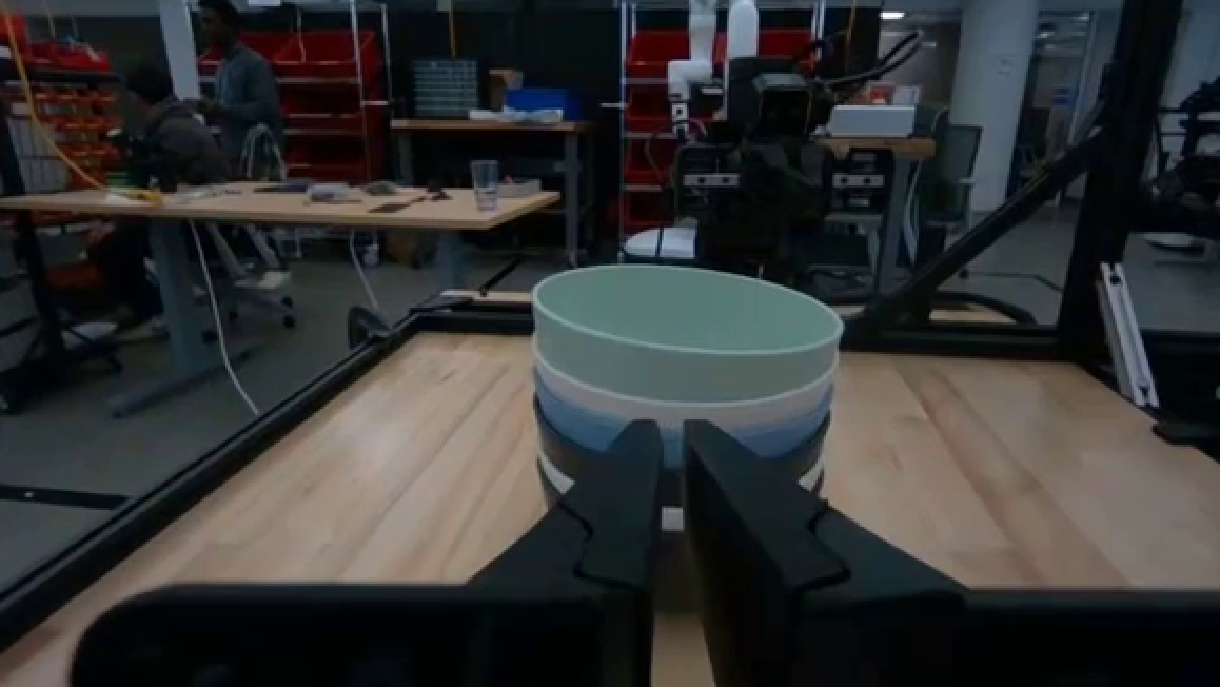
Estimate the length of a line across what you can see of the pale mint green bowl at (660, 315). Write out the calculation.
Physical size ≈ 13.5 cm
Edges: (535, 324), (838, 345)
Size in the image = √((838 - 535)² + (345 - 324)²) = 304 px
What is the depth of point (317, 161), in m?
4.849
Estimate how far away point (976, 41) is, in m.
4.645
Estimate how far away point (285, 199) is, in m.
2.541
